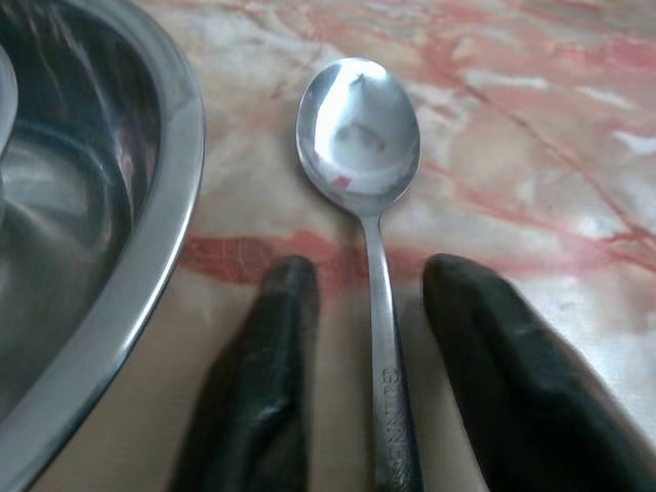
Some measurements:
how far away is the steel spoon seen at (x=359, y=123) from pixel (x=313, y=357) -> 8.6 centimetres
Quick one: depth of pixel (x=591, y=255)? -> 12.4 centimetres
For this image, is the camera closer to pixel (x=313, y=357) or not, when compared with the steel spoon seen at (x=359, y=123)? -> yep
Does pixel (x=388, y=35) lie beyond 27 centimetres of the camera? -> nope
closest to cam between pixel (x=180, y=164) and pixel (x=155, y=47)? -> pixel (x=180, y=164)
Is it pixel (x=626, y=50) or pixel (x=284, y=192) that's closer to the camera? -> pixel (x=284, y=192)
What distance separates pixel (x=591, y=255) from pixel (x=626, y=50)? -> 13.5 centimetres
